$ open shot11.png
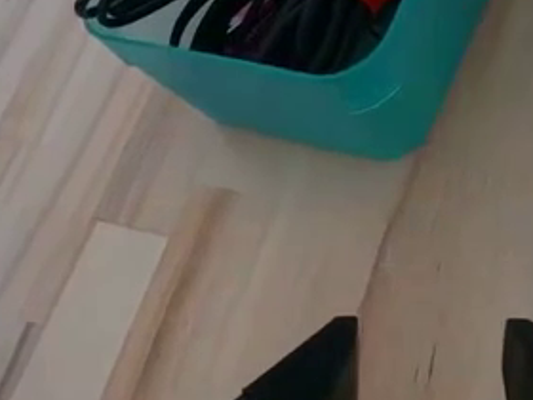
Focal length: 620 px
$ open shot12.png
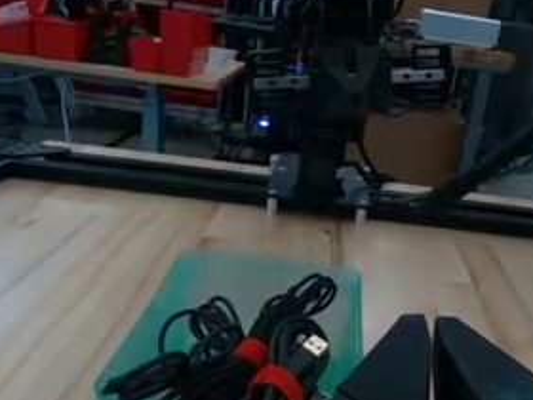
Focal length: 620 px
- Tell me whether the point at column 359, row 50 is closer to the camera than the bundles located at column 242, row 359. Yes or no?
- No.
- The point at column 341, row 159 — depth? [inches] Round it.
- 30 in.
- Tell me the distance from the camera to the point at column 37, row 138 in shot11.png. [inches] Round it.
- 13 in.
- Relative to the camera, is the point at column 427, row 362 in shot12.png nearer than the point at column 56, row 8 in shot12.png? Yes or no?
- Yes.
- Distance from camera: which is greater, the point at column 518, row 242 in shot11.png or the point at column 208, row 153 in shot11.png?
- The point at column 208, row 153 in shot11.png.
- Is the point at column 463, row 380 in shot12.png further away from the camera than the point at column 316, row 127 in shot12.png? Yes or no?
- No.
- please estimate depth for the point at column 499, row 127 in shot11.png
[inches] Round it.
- 9 in.
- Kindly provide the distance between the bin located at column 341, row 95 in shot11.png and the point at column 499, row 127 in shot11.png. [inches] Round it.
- 3 in.
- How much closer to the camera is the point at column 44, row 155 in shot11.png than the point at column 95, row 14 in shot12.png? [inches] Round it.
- 84 in.
